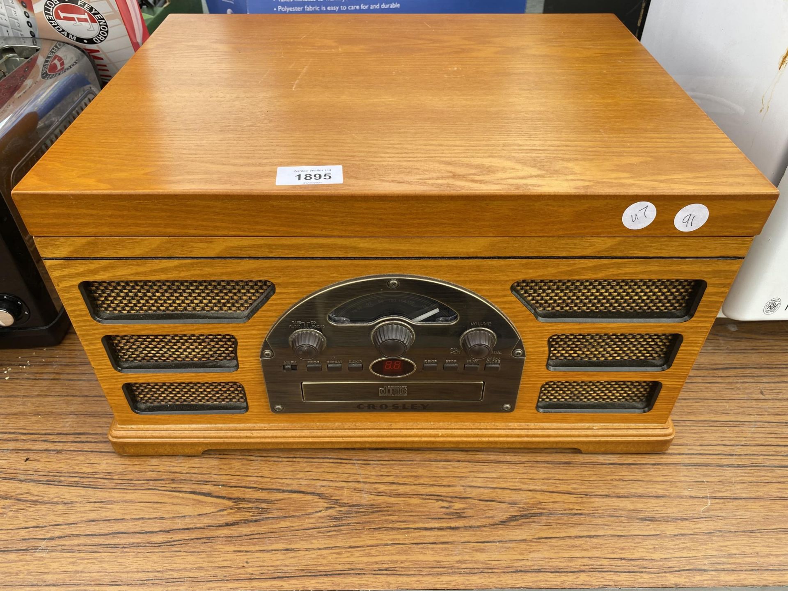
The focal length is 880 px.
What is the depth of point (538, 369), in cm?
65.6
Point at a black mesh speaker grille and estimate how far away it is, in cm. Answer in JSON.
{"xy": [610, 299], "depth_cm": 62.6}
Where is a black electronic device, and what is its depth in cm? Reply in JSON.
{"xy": [393, 351], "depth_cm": 62.0}
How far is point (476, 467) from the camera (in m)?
0.691
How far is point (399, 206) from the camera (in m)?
0.566
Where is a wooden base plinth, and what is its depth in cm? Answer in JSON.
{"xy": [392, 436], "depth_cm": 69.1}
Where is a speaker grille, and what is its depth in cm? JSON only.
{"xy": [175, 300], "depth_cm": 62.4}
